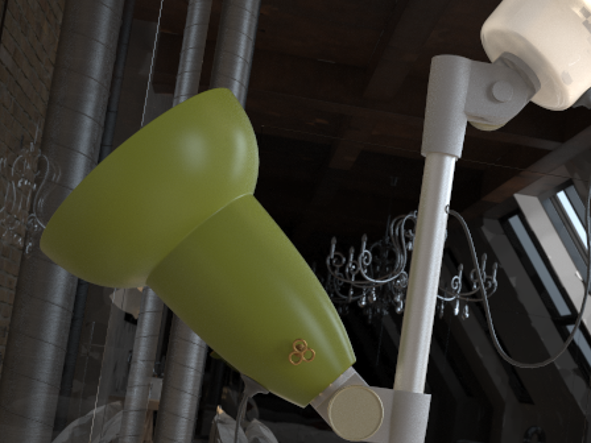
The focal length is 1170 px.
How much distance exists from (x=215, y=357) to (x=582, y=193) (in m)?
1.57

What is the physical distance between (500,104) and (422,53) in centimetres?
378

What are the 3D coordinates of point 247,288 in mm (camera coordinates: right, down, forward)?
(-33, 47, 828)

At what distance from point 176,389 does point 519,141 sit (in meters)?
1.64

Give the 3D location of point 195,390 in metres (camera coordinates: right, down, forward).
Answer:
(-0.35, 0.60, 4.18)

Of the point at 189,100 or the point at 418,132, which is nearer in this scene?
the point at 189,100

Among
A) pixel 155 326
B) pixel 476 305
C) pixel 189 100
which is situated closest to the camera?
pixel 189 100

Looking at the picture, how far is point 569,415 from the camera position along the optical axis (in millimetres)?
4453

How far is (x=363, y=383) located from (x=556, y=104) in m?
0.26

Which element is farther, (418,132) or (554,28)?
(418,132)

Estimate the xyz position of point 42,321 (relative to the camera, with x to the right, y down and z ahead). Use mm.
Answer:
(-292, 117, 1402)

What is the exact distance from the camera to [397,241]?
4.50m

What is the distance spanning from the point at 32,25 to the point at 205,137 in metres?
0.35

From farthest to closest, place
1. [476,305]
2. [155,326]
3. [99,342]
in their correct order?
1. [476,305]
2. [155,326]
3. [99,342]

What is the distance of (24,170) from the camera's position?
1.16m

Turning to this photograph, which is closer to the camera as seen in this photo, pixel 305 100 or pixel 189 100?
pixel 189 100

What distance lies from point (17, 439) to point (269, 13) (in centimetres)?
340

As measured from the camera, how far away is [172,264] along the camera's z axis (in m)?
0.84

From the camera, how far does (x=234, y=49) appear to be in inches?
169

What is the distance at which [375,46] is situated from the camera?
15.1 feet

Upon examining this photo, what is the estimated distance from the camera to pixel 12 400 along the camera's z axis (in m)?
1.28

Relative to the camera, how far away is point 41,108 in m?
1.20

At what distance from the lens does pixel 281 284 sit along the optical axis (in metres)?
0.83
